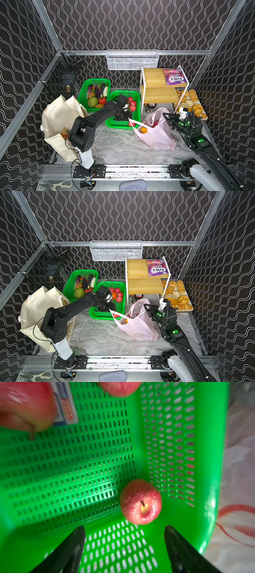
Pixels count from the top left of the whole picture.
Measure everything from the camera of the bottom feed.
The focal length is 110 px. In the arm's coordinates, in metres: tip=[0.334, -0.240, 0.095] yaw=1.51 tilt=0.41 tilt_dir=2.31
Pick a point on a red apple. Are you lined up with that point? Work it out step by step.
Red apple: pixel (140, 501)
Where the gripper would land: (109, 496)
Error right in the image ≈ 0.031 m
Error up in the image ≈ 0.009 m (as if seen from straight overhead; perspective puts the point's pixel below the landing spot)
Image right, in the arm's axes = (cos(yaw), sin(yaw)) = (cos(1.51), sin(1.51)) = (0.061, 0.998)
Image up, in the arm's axes = (-sin(yaw), cos(yaw)) = (-0.998, 0.061)
Move = error right × image right + error up × image up = 0.031 × (0.061, 0.998) + 0.009 × (-0.998, 0.061) = (-0.007, 0.031) m
Target = tip + move = (0.334, -0.240) + (-0.007, 0.031) = (0.327, -0.209) m
Length of the move = √((-0.007)² + 0.031²) = 0.032 m
Lined up (within 0.02 m)? 0.032 ≥ 0.02, so no
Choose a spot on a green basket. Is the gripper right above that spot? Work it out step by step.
Green basket: pixel (210, 464)
Where the gripper would land: (109, 496)
Error right in the image ≈ 0.083 m
Error up in the image ≈ 0.054 m
Image right, in the arm's axes = (cos(yaw), sin(yaw)) = (cos(1.51), sin(1.51)) = (0.061, 0.998)
Image up, in the arm's axes = (-sin(yaw), cos(yaw)) = (-0.998, 0.061)
Move = error right × image right + error up × image up = 0.083 × (0.061, 0.998) + 0.054 × (-0.998, 0.061) = (-0.049, 0.086) m
Target = tip + move = (0.334, -0.240) + (-0.049, 0.086) = (0.285, -0.154) m
Length of the move = √((-0.049)² + 0.086²) = 0.099 m
Lined up (within 0.02 m)? 0.099 ≥ 0.02, so no
